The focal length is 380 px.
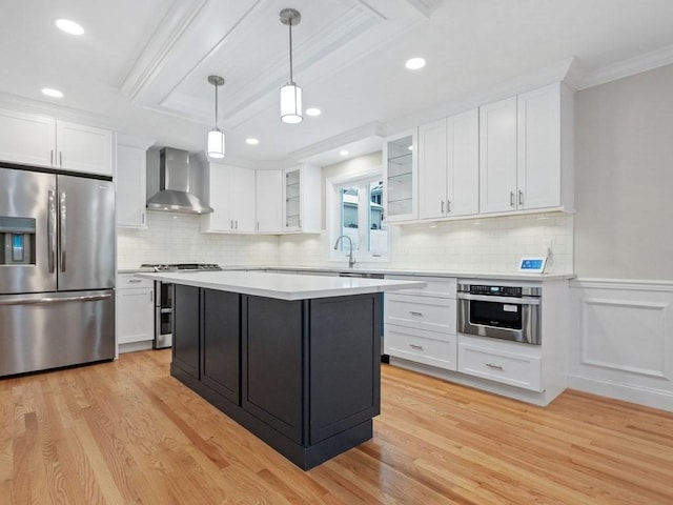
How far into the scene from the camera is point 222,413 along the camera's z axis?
261 cm

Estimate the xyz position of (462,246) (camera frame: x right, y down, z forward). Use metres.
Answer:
(1.28, -0.06, 3.90)

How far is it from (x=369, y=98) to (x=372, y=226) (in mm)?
1916

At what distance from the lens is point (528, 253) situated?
3396 mm

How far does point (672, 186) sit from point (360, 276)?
2611 millimetres

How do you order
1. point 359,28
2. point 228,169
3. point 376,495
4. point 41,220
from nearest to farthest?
1. point 376,495
2. point 359,28
3. point 41,220
4. point 228,169

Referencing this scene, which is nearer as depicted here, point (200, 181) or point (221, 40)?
point (221, 40)

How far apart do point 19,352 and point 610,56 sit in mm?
5464

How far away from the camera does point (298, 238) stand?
596 centimetres

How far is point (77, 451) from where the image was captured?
2117 mm

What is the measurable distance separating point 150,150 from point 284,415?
14.5 feet

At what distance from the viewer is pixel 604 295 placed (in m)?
3.00

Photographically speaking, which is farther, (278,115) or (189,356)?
(278,115)

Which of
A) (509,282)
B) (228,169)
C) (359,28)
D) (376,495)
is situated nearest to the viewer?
(376,495)

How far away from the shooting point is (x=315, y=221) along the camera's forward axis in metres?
5.49

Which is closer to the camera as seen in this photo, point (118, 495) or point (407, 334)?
point (118, 495)

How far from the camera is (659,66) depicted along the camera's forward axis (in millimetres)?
2777

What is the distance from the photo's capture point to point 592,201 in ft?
10.1

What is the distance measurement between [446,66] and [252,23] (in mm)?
1449

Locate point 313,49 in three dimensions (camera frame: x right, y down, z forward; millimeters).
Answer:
(-158, -1417, 2682)

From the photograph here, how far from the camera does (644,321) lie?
2.81 metres

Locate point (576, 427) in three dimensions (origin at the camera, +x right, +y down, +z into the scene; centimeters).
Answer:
(152, 110, 242)

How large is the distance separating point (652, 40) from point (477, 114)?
4.00ft
